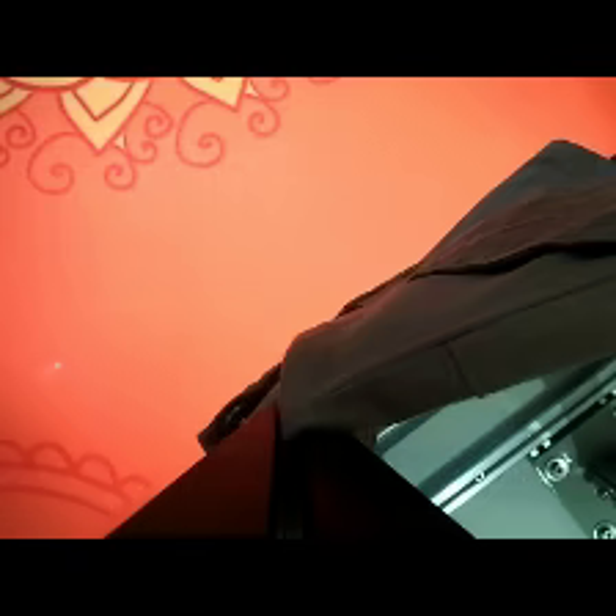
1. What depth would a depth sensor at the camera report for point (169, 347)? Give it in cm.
55 centimetres
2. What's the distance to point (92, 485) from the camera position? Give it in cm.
57 centimetres
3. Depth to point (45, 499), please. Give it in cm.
57 centimetres
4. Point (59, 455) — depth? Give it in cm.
56 centimetres
